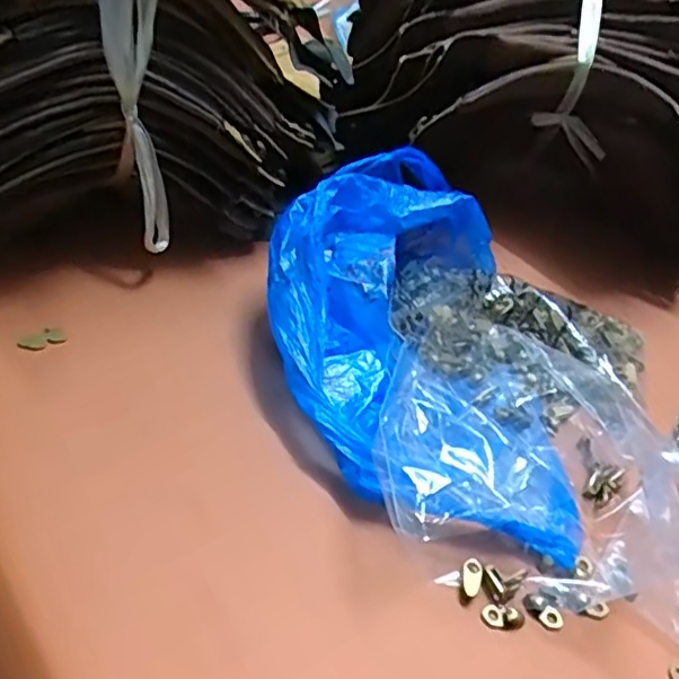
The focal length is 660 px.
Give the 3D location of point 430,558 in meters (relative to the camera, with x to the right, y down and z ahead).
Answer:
(0.041, 0.099, 0.300)

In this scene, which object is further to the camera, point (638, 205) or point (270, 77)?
point (638, 205)

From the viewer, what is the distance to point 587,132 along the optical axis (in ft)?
1.567

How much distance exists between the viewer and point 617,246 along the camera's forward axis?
52.3cm

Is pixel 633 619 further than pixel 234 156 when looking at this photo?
No

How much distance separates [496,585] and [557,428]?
0.111 m

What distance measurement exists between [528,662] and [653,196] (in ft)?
1.100

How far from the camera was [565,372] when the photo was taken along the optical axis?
1.287ft

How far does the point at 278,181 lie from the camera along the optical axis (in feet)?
1.387

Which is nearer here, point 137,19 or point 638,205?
point 137,19

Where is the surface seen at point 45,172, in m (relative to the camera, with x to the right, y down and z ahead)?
(-0.162, -0.093, 0.367)

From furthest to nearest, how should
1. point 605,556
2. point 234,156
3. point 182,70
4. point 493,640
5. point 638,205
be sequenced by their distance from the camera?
point 638,205 > point 234,156 > point 182,70 > point 605,556 > point 493,640

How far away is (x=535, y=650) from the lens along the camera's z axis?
0.284 metres

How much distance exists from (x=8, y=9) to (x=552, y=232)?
0.488 m

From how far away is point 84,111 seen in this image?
0.359 meters

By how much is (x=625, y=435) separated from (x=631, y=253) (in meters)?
0.195

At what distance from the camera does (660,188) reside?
0.461 meters

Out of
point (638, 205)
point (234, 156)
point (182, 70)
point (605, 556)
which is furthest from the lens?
point (638, 205)

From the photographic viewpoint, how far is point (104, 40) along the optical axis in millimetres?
305

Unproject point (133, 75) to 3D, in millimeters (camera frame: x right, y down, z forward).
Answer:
(-105, -135, 338)

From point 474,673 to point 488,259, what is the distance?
0.275m

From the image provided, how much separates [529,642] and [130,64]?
0.327 meters

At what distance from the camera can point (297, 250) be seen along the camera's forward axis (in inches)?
14.22
